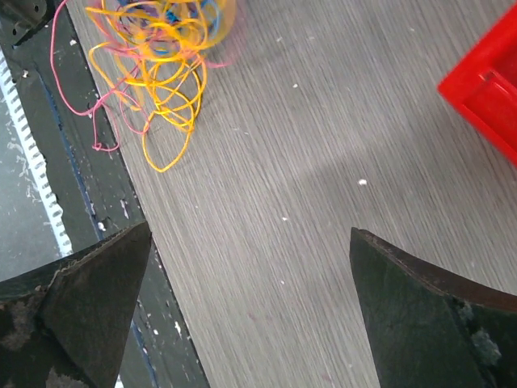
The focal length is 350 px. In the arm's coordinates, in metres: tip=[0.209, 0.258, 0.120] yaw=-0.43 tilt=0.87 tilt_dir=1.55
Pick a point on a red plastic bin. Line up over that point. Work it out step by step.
Red plastic bin: pixel (506, 86)
Spot straight below the gripper: (314, 204)
Offset right in the image: about 0.100 m
Offset up in the image: about 0.066 m
Image right, in the arm's axes = (cos(yaw), sin(yaw)) = (cos(-0.43), sin(-0.43)) = (0.909, -0.417)
Image up, in the arm's axes = (-sin(yaw), cos(yaw)) = (0.417, 0.909)
Move = offset right * image right + offset up * image up = 0.100 * (0.909, -0.417) + 0.066 * (0.417, 0.909) = (0.118, 0.018) m
Goal = tip + move = (0.209, 0.258) + (0.118, 0.018) = (0.327, 0.276) m
Distance to move = sqrt(0.118^2 + 0.018^2) = 0.119 m
Lined up to begin with (within 0.02 m)? 0.119 >= 0.02, so no
